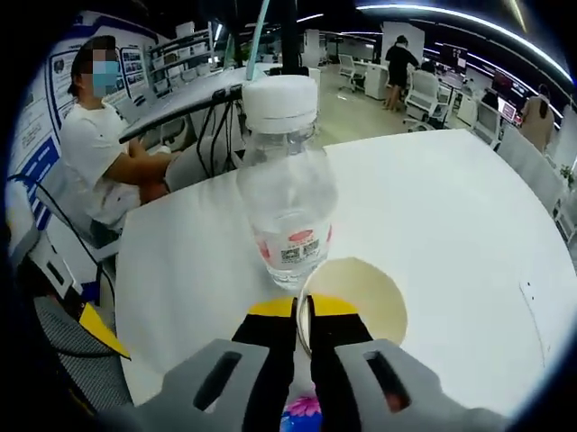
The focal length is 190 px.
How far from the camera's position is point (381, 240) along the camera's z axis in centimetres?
21.3

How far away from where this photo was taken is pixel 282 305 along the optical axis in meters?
0.09

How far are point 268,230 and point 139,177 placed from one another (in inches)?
24.91

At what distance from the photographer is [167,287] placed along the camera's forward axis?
0.569 feet

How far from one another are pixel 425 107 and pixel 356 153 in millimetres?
2487

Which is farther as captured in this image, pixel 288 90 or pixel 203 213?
pixel 203 213

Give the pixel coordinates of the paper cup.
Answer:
[353, 301]

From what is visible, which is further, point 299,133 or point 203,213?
point 203,213

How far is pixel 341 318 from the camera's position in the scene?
79 millimetres

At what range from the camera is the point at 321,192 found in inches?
3.56

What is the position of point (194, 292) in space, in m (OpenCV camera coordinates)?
(-0.113, 0.090, 0.173)

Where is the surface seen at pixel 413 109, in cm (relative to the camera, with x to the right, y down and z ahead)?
(182.6, -159.1, 226.3)

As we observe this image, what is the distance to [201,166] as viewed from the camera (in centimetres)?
58.4

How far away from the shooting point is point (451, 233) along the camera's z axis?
21.1 centimetres

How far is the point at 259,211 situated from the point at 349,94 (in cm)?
425.9

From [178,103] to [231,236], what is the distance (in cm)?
22.5

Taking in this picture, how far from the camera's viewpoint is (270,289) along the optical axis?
7.05 inches

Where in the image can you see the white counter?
(468, 206)

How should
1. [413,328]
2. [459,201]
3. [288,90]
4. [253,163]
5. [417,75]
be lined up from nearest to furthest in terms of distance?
[288,90]
[253,163]
[413,328]
[459,201]
[417,75]
